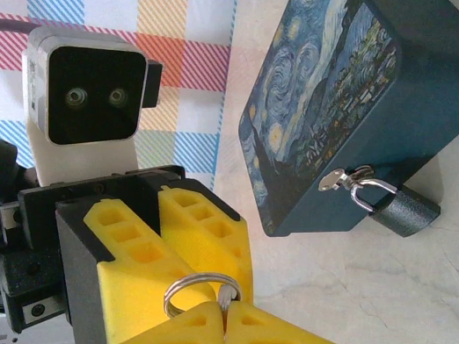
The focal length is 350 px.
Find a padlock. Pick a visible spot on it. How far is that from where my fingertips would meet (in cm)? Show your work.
Where the fingertips would meet: pixel (224, 321), depth ≈ 9.3 cm
Padlock: pixel (404, 210), depth ≈ 21.2 cm
Ahead = object depth - fingertip depth = 21.2 - 9.3 = 11.9 cm
Right of the fingertips ≈ 11.2 cm
Down from the fingertips ≈ -2.4 cm
Total distance = √(ahead² + right² + down²) = √(11.9² + 11.2² + (-2.4)²) = 16.5 cm
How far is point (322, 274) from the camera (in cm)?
33.2
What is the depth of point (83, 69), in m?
0.133
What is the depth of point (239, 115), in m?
0.557
